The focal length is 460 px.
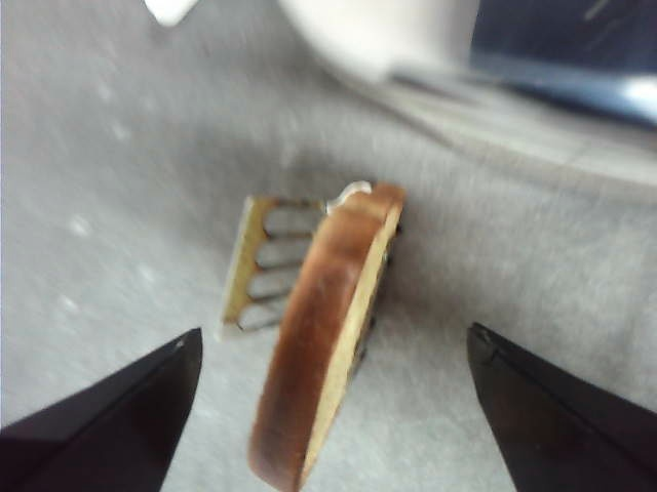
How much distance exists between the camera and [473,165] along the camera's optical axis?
0.248 m

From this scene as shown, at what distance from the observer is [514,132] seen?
203 mm

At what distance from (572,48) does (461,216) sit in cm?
10.4

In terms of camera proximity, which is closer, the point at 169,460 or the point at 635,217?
the point at 169,460

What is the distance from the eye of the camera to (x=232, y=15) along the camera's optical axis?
29.4 cm

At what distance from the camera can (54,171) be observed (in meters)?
0.368

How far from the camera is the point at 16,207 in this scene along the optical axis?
0.389m

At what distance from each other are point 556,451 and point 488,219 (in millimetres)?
168

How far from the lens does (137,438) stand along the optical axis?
0.321 ft

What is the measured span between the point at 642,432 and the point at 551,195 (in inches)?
7.05

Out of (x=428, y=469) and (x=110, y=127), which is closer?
(x=428, y=469)

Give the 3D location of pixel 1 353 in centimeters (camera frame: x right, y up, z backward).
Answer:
(-30.1, -9.6, -41.9)

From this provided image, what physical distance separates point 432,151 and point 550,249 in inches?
3.14

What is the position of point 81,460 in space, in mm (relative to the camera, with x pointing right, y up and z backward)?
(-44, -37, -81)

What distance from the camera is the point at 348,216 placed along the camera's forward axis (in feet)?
0.505

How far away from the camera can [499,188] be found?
245mm

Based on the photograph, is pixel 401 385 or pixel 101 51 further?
pixel 101 51
